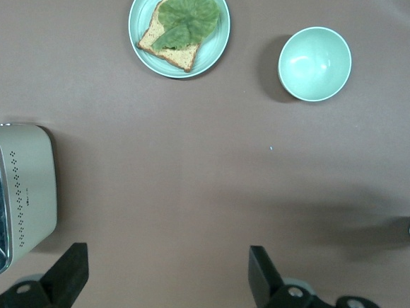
real distance the toaster near 25,189 to the pale green bowl near 314,63: 59.5 centimeters
the pale green bowl near 314,63 width estimate: 13.4 centimeters
